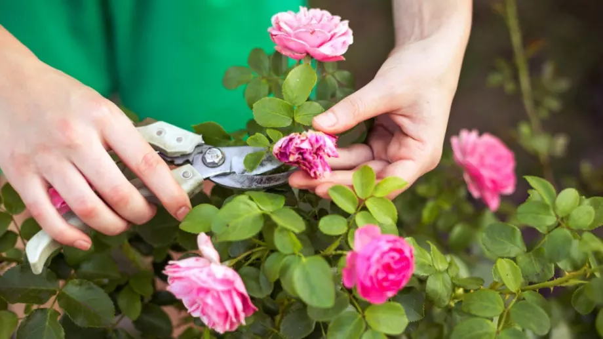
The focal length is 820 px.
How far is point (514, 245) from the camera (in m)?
0.570
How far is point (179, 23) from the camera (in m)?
0.786
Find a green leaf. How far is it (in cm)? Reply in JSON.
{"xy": [86, 304], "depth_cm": 57.2}
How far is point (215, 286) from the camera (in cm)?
48.0
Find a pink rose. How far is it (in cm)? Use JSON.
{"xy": [210, 289], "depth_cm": 48.5}
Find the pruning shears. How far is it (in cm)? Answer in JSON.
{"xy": [184, 174], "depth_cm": 56.7}
